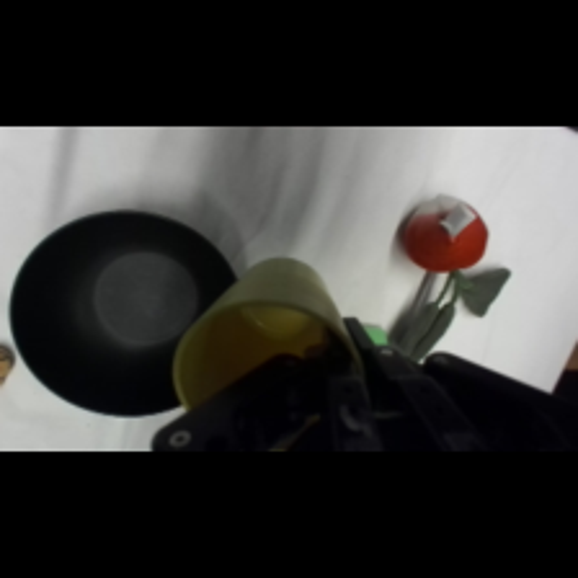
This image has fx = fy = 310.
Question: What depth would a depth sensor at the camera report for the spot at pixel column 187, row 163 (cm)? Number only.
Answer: 28.6

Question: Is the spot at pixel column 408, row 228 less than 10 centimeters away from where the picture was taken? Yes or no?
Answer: no

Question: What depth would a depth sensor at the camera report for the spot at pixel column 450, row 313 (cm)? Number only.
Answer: 34.0

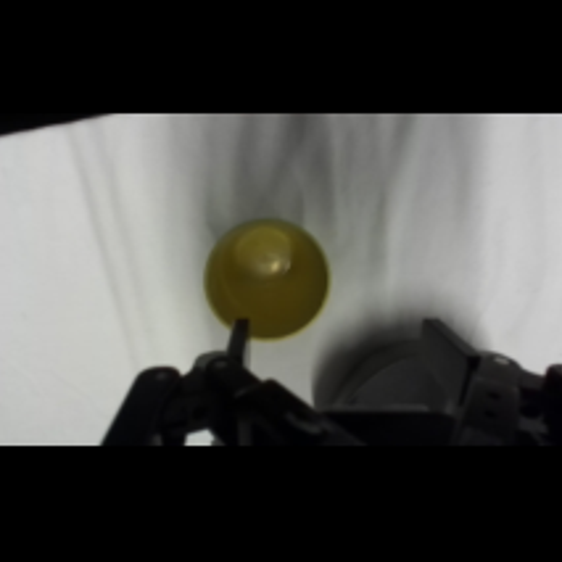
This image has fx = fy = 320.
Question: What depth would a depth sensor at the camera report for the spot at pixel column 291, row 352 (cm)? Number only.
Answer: 29.7

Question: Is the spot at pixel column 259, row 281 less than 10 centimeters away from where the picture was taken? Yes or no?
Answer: no

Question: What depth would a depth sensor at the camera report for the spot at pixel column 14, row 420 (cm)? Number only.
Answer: 30.4

